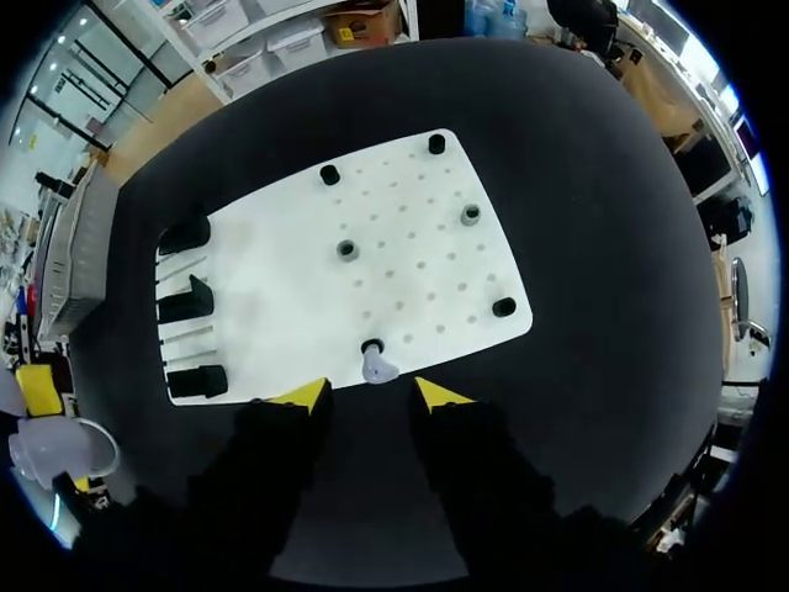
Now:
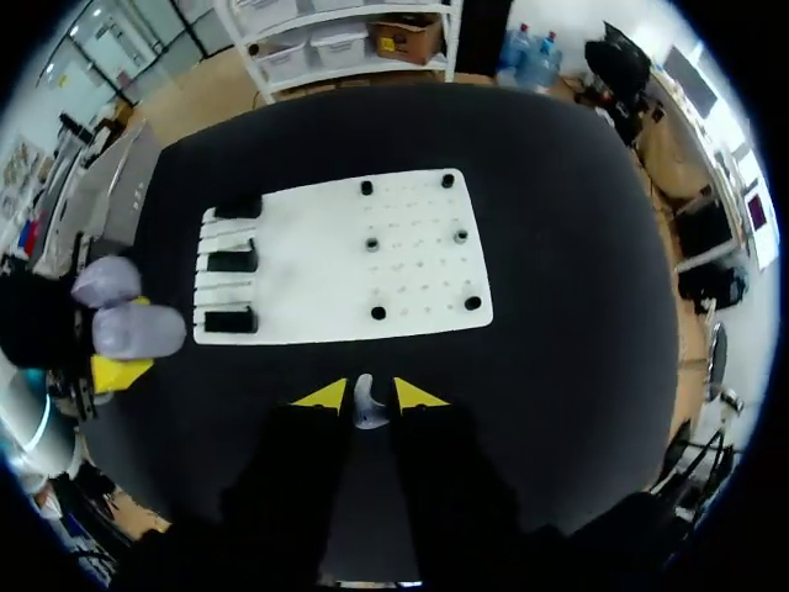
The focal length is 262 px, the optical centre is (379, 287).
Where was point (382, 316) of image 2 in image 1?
[379, 348]
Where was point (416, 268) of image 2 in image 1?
[415, 271]
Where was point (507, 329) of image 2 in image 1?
[550, 332]
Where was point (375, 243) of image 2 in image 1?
[352, 247]
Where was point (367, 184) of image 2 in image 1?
[330, 170]
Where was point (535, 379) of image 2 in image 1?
[589, 386]
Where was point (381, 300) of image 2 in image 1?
[374, 325]
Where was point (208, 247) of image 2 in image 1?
[164, 291]
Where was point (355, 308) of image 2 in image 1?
[341, 342]
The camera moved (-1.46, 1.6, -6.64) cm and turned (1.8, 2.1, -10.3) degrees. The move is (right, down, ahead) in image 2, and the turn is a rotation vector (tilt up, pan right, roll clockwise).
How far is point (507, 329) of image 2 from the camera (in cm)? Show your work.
Same point in image 1: (550, 332)
Lens distortion: too large to triangulate
Depth by eye ≈ 21.5 cm
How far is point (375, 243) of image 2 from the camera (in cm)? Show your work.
Same point in image 1: (352, 247)
Lens distortion: small
With the camera's turn undone = (352, 247) rotated by (-1.8, -2.1, 10.3) degrees = (349, 250)
Disparity in x = 349 - 375 = -26 px
Pixels from centre = 349 - 379 = -30 px
Depth = (focal length × move right - pixels from centre × move ahead) / disparity = (262 × (-1.46) - (-30) × (-6.64)) / (-26) = (-382.52 - 199.2) / (-26) = -581.72 / (-26) = 22.4 cm
